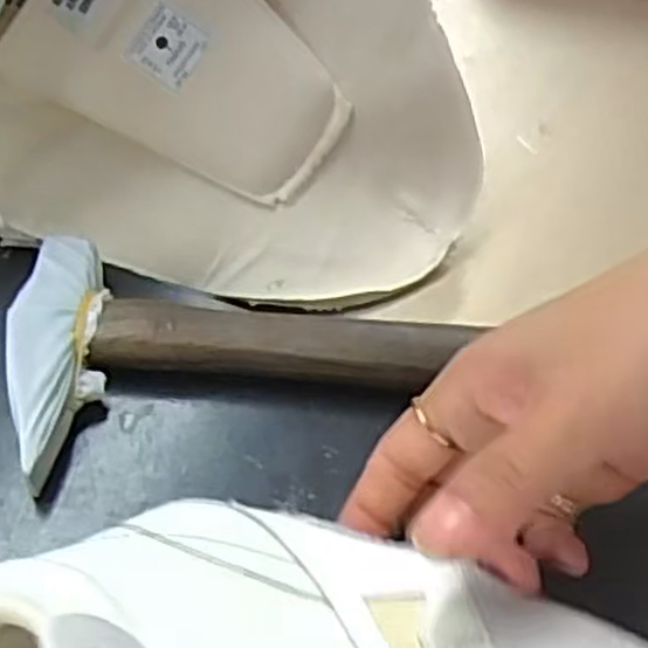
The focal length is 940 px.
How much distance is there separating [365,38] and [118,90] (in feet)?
0.349

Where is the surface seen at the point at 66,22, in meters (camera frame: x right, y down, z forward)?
(-0.102, -0.119, 0.356)

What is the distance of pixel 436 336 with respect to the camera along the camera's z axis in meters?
0.359

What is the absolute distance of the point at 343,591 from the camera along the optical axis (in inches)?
10.82

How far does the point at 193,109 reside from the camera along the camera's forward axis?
0.382 metres

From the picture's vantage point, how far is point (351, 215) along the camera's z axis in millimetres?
426

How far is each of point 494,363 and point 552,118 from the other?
0.254m

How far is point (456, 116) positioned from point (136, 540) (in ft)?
0.777

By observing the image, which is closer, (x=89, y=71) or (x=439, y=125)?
(x=89, y=71)

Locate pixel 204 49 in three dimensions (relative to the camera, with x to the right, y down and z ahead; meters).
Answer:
(-0.049, -0.111, 0.370)

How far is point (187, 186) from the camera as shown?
0.398 meters

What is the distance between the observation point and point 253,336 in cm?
35.4

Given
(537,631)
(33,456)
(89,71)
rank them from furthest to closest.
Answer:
(89,71) → (33,456) → (537,631)

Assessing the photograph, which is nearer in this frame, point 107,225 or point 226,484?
point 226,484

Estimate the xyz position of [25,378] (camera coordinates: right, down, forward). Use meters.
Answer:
(-0.107, 0.019, 0.331)

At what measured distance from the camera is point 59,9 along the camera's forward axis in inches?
13.90

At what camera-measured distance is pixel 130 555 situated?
0.263 meters

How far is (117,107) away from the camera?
373mm

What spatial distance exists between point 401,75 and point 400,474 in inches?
7.16

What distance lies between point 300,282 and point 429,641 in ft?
0.593

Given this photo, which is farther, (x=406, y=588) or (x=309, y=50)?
(x=309, y=50)

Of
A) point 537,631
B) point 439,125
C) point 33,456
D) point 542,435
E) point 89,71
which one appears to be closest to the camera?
point 542,435
